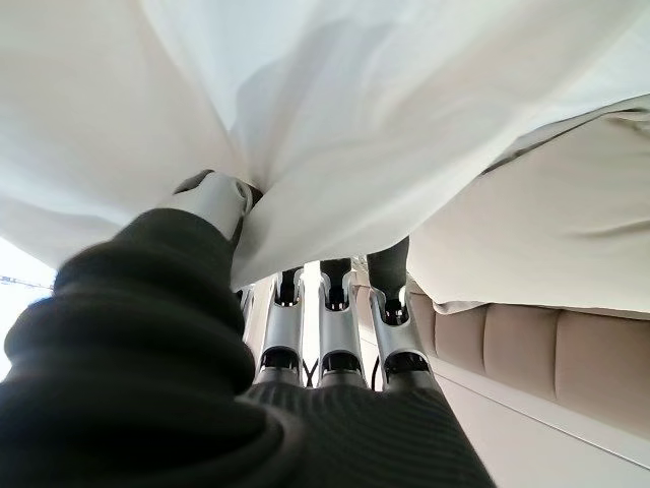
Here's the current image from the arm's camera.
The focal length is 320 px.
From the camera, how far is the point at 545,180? That's 43.2 cm.
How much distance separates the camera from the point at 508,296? Around 60.0 cm.
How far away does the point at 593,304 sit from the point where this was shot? 50.8 cm from the camera.
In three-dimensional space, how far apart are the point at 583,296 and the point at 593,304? Looks like 2.2 cm.
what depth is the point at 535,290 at It's 55.0 cm away.
